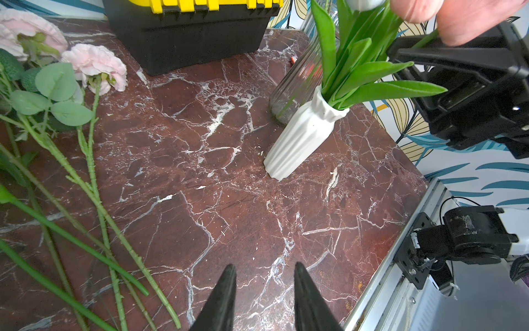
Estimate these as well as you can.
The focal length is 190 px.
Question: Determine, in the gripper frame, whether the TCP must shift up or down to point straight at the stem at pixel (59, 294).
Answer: Down.

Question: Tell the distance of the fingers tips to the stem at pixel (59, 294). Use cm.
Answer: About 25.1 centimeters.

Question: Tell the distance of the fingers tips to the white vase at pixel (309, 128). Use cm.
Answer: About 20.2 centimeters.

